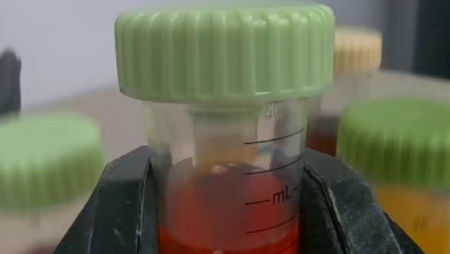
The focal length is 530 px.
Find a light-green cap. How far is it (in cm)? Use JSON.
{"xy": [235, 50], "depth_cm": 6.6}
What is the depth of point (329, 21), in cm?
7.2
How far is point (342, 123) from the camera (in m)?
0.139
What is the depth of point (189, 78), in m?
0.068
